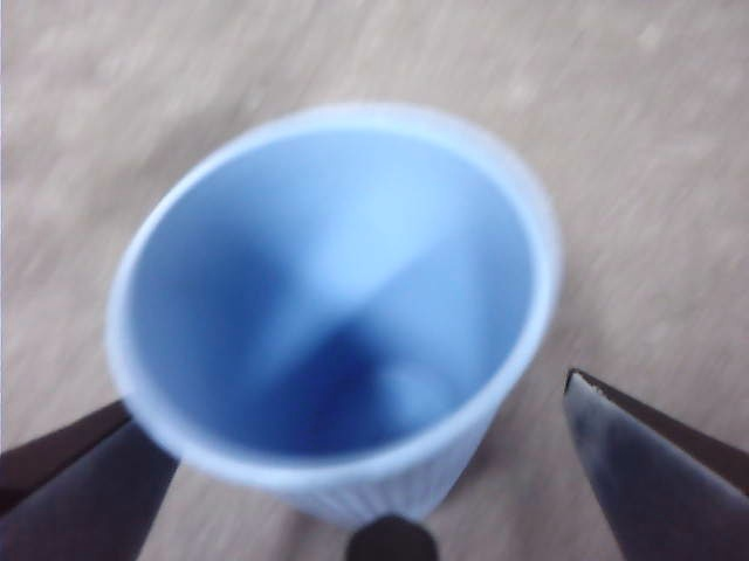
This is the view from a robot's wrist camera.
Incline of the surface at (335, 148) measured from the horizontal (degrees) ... 77
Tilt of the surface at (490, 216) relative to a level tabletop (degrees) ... 80
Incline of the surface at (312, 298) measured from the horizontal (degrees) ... 79
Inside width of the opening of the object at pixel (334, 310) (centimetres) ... 7.3
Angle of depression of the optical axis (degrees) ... 55
